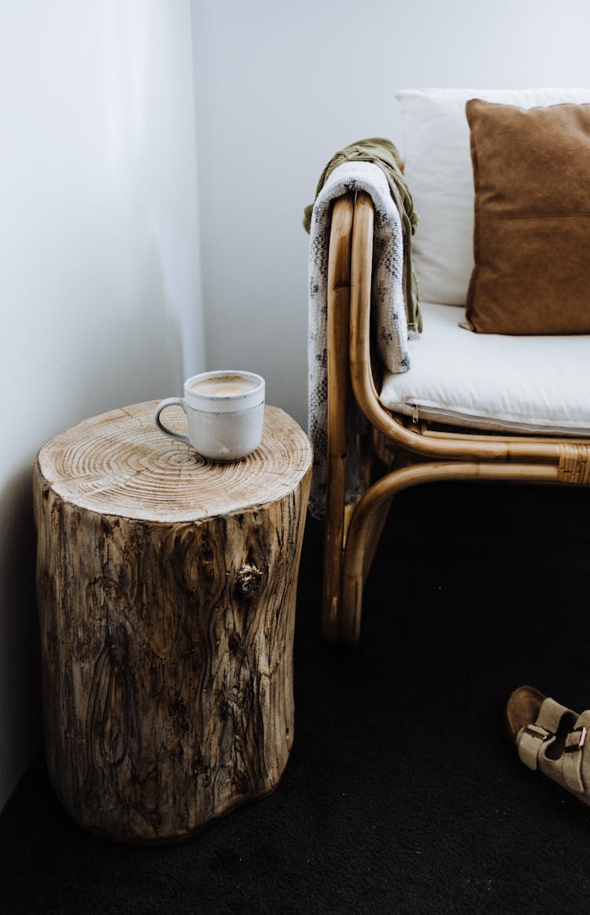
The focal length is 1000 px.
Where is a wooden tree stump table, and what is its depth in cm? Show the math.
Pixel: (166, 621)
Opposite edges: (158, 841), (173, 413)
Size in the image = sqrt((173 - 158)^2 + (841 - 413)^2) = 428 px
True size: about 47.2 cm
Distance from the camera = focal length * true size / size in the image = 1000 * 47.2 / 428 = 110.3 cm
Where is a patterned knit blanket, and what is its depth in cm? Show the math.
Pixel: (381, 315)
Opposite edges: (324, 516), (370, 162)
Size in the image = sqrt((370 - 324)^2 + (516 - 162)^2) = 357 px
True size: about 46.4 cm
Distance from the camera = focal length * true size / size in the image = 1000 * 46.4 / 357 = 130.0 cm
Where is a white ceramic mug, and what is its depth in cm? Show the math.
Pixel: (220, 414)
Opposite edges: (156, 426), (263, 404)
Size in the image = sqrt((263 - 156)^2 + (426 - 404)^2) = 109 px
True size: about 12.4 cm
Distance from the camera = focal length * true size / size in the image = 1000 * 12.4 / 109 = 113.8 cm
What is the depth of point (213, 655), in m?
1.092
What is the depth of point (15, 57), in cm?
108.7
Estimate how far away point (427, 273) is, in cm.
168.5
